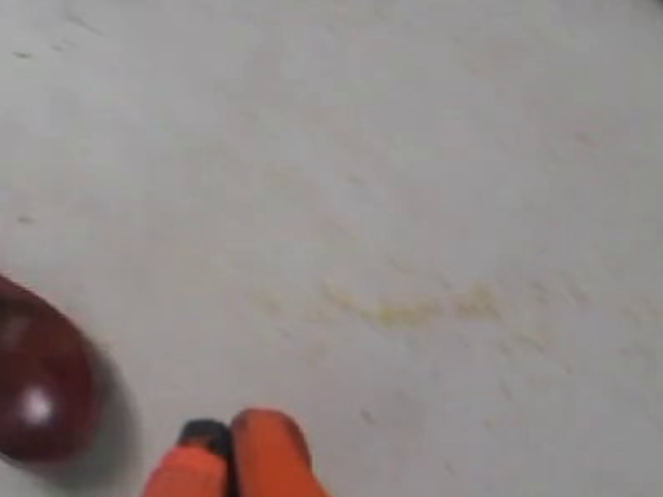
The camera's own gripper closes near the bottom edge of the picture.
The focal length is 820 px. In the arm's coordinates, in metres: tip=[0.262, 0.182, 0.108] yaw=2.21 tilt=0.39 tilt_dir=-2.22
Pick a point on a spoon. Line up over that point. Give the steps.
Spoon: at (19, 360)
Spot straight below the gripper: (269, 381)
Offset right in the image ~ -0.067 m
Offset up in the image ~ 0.007 m
Image right, in the arm's axes = (cos(yaw), sin(yaw)) = (cos(2.21), sin(2.21)) = (-0.597, 0.803)
Image up, in the arm's axes = (-sin(yaw), cos(yaw)) = (-0.803, -0.597)
Move = offset right * image right + offset up * image up = -0.067 * (-0.597, 0.803) + 0.007 * (-0.803, -0.597) = (0.034, -0.058) m
Target = tip + move = (0.262, 0.182) + (0.034, -0.058) = (0.296, 0.124) m
Distance to move = sqrt(0.034**2 + (-0.058)**2) = 0.067 m
Lined up before moving (within 0.02 m)? 0.067 >= 0.02, so no
